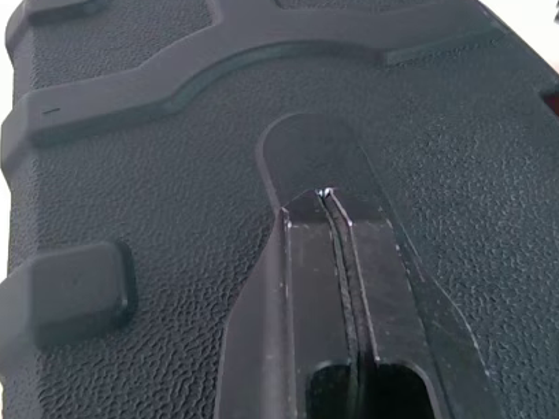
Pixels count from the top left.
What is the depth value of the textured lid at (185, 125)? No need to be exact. Somewhere near 115 mm.
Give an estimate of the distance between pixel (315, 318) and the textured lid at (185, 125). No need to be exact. It comes to 66 mm.
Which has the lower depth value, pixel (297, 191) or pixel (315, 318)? I'd say pixel (315, 318).
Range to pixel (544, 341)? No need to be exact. Around 87 mm.
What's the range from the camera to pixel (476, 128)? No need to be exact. Its depth is about 115 mm.
